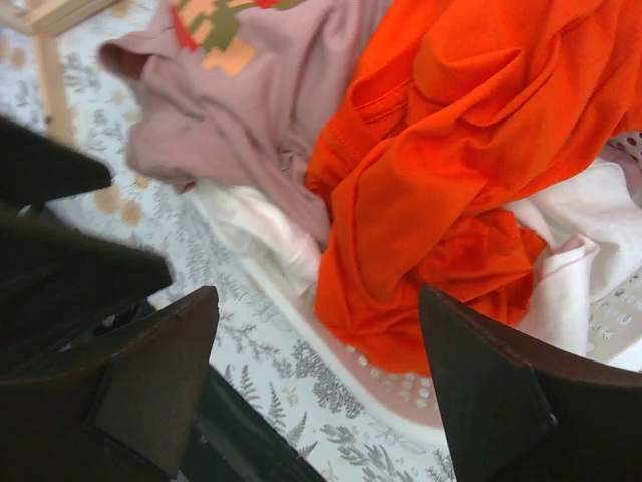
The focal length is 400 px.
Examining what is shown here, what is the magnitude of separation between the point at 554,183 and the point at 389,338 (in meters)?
0.131

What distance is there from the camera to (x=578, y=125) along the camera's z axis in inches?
7.69

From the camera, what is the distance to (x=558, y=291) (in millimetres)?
213

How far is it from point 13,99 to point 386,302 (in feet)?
1.725

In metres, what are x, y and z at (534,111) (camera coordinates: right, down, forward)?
(0.098, -0.062, 0.181)

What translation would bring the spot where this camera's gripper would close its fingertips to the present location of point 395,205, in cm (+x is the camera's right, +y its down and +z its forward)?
(3.8, -3.9, 4.6)

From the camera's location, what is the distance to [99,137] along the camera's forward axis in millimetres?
430

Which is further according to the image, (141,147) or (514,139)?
(141,147)

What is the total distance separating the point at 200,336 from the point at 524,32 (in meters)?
0.199

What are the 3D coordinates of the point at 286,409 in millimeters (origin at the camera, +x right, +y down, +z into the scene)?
(-32, 152, 364)

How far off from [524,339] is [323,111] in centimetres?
18.4

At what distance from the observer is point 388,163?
19.0cm

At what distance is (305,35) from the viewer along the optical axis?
213 millimetres

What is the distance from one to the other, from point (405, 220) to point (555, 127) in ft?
0.266

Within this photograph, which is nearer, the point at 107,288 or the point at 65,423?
the point at 65,423

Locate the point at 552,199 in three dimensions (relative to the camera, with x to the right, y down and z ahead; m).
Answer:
(0.140, -0.028, 0.237)

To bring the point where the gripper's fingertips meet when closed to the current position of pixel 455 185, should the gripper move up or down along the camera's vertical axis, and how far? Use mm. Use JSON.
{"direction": "up", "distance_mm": 49}

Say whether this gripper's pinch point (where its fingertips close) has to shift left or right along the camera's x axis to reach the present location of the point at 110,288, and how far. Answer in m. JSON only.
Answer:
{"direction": "left", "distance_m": 0.065}

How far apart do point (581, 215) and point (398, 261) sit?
0.390ft

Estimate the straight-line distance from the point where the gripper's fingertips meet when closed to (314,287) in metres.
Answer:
0.116

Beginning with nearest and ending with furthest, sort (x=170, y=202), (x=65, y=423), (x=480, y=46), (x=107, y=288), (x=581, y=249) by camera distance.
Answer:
(x=65, y=423)
(x=107, y=288)
(x=480, y=46)
(x=581, y=249)
(x=170, y=202)

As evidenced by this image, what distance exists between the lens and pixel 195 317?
0.394ft

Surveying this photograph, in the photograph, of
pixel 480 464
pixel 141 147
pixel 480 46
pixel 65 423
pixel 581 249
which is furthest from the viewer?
pixel 141 147

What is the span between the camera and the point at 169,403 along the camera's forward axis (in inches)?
3.97

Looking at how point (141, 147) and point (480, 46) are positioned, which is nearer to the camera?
point (480, 46)

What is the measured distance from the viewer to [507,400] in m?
0.078

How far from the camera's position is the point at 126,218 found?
0.422 meters
